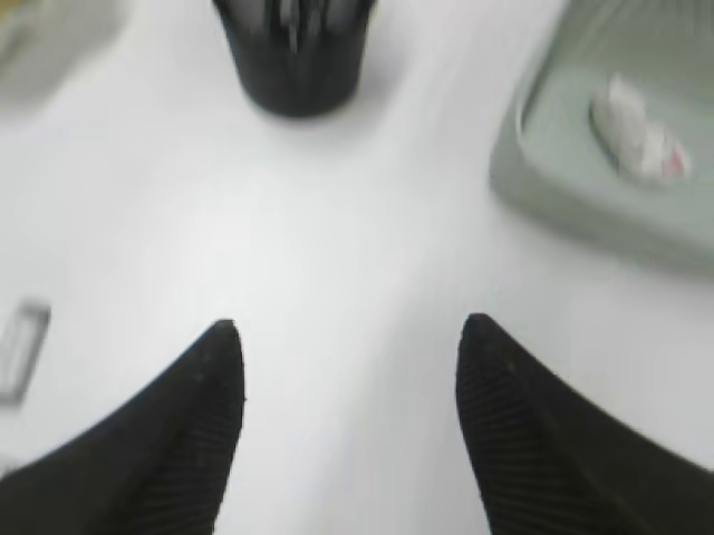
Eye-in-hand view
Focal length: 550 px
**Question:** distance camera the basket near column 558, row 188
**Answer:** 259 millimetres

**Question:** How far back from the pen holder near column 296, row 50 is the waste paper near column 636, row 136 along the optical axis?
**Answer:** 58 millimetres

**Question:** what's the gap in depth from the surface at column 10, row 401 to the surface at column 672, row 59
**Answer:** 47 millimetres

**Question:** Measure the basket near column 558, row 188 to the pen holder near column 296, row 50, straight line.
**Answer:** 142 millimetres

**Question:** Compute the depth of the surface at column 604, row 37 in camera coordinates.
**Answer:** 343 millimetres

